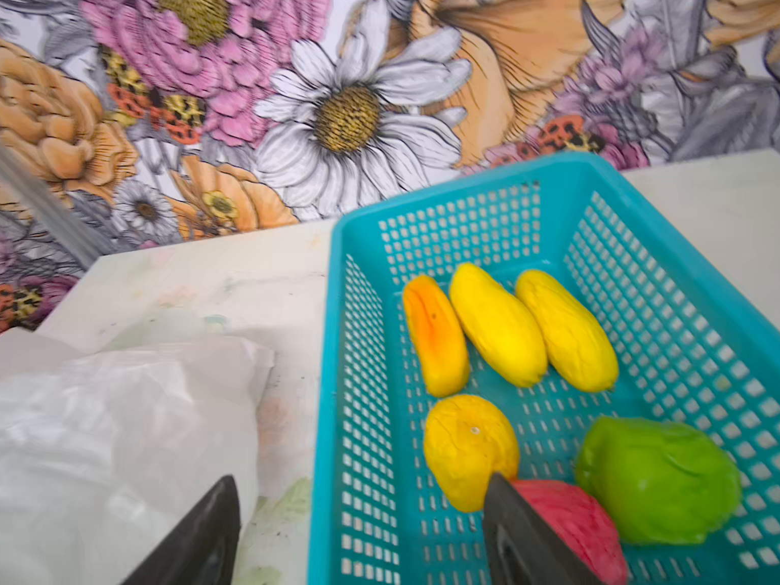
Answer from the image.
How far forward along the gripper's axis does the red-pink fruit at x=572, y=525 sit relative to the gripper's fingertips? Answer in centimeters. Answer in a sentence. For the fingertips to be even with the red-pink fruit at x=572, y=525, the arm must advance 6.5cm.
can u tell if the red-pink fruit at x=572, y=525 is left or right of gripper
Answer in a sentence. The red-pink fruit at x=572, y=525 is positioned to the gripper's right.
